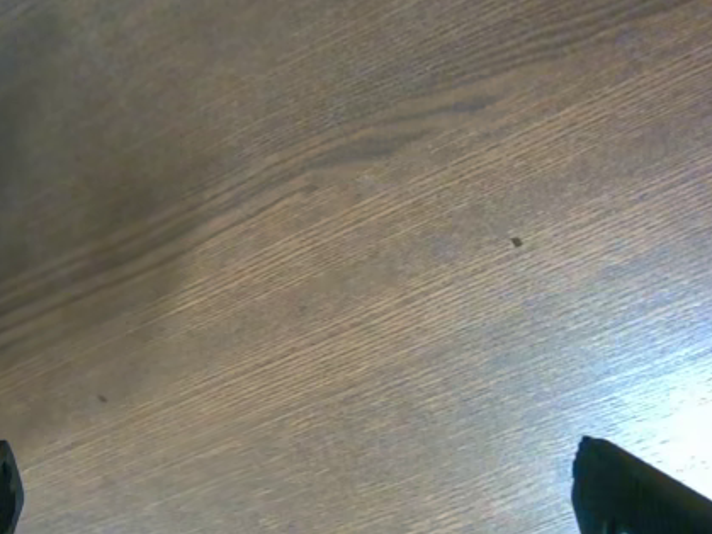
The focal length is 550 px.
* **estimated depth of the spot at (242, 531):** 11.0in
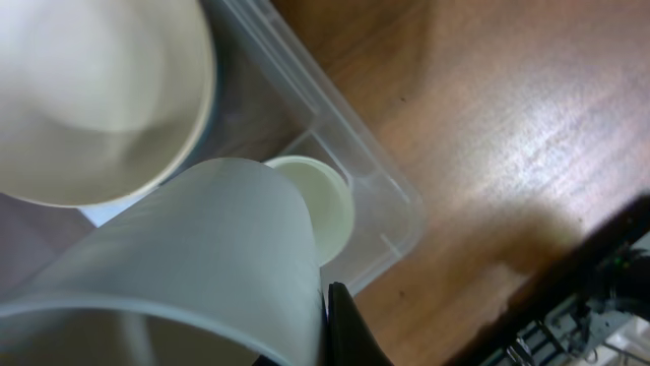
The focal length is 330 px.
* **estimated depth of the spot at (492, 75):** 12.9in
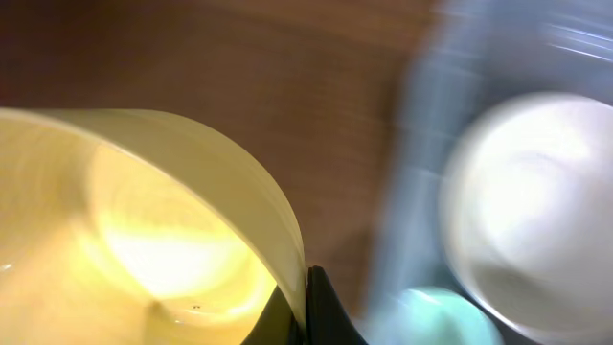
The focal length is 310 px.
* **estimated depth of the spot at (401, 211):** 13.1in
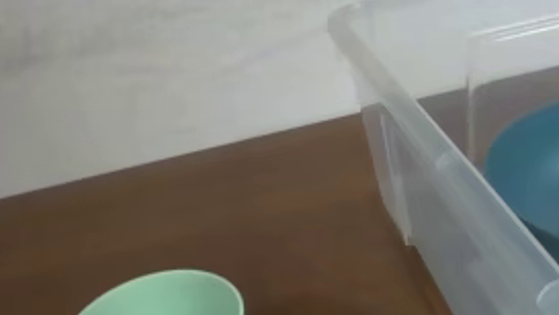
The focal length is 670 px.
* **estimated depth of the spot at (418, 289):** 15.4in
